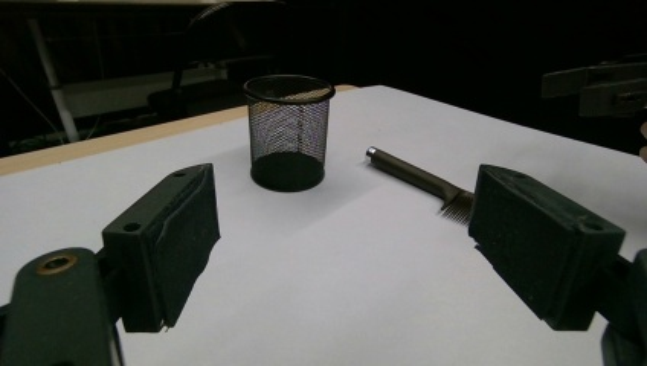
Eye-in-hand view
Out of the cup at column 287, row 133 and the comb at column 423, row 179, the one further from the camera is the comb.
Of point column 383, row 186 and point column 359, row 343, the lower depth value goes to point column 359, row 343.
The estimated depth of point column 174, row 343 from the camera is 20 cm.
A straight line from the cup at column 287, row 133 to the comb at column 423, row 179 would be 16 cm long.
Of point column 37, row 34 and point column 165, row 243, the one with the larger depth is point column 37, row 34.
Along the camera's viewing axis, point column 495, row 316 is 23 cm out.
